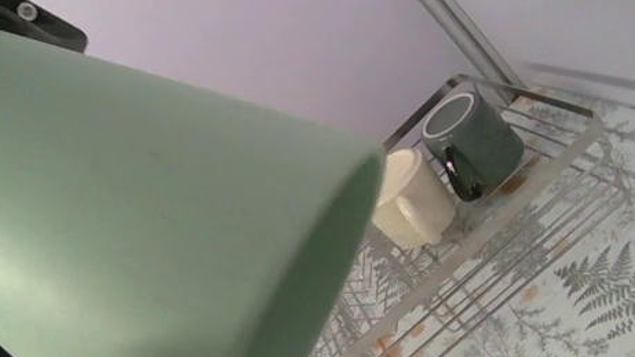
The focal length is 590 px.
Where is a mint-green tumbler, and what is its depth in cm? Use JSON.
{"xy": [127, 212], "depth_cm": 10.2}
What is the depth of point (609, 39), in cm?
57.3
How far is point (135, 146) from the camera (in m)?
0.109
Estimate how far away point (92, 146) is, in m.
0.110
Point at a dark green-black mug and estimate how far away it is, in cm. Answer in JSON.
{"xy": [471, 139], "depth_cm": 66.6}
